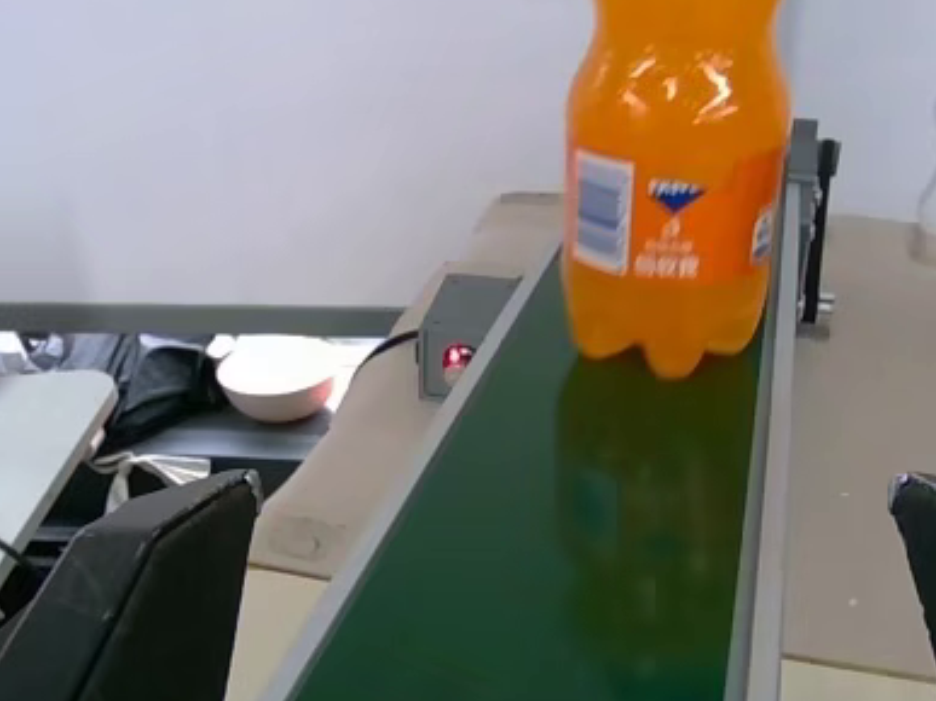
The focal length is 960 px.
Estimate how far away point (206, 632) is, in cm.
8.7
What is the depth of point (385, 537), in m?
0.21
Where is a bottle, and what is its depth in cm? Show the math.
Position in the image: (678, 126)
Opposite edges: (566, 116), (786, 131)
Span in the image = √((786 − 566)² + (131 − 116)²) = 221 px
Physical span ≈ 5.8 cm
Depth = focal length × physical span ÷ span in the image = 960 × 5.8 ÷ 221 = 25.2 cm
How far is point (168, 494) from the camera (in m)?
0.09
